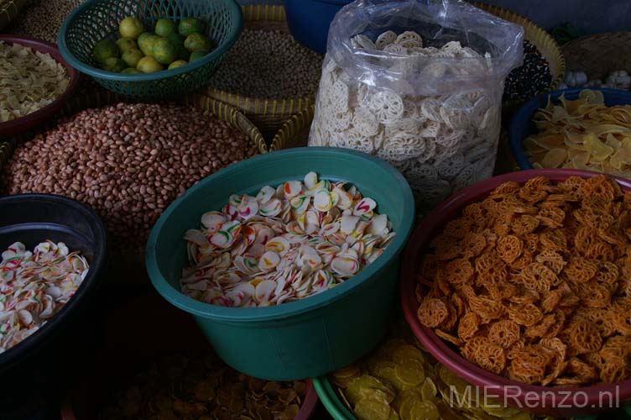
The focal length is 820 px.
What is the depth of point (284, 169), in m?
1.544
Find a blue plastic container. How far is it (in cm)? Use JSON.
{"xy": [312, 316], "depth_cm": 128.6}
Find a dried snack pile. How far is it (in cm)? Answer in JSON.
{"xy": [283, 243], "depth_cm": 144.1}
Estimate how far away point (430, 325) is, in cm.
132.7
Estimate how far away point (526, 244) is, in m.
1.360
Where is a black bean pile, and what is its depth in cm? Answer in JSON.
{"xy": [528, 76], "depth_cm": 191.3}
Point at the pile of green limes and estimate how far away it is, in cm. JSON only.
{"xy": [153, 46], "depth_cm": 186.1}
